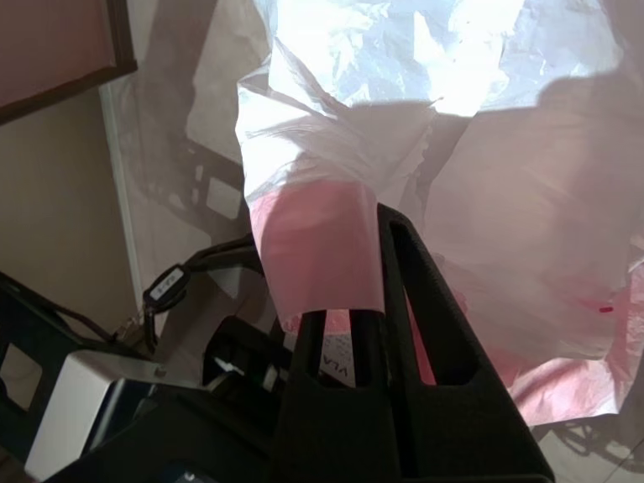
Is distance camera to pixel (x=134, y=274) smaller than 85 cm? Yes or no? no
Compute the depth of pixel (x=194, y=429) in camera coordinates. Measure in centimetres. 46.2 cm
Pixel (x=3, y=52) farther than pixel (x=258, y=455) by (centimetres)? 23.1 cm
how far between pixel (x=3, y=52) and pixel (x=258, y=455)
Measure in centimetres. 60.3 cm
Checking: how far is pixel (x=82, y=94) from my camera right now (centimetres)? 90.1 cm
